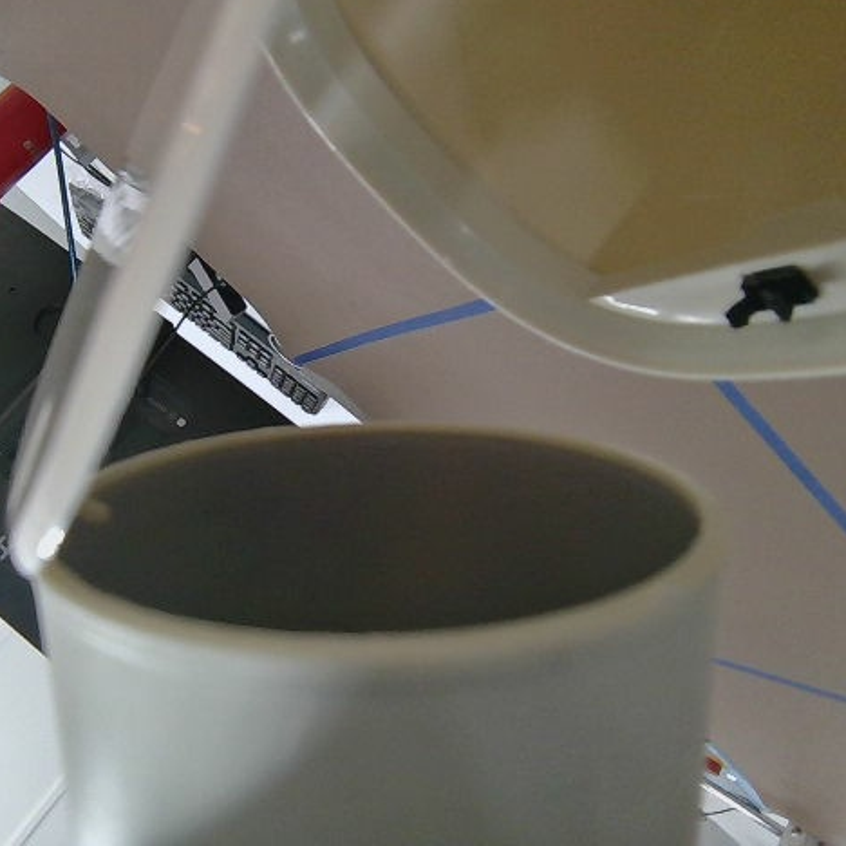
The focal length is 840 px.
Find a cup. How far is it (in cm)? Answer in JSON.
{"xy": [302, 709], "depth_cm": 7.3}
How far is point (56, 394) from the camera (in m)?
0.118
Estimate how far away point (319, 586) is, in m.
0.144
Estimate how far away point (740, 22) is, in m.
0.173
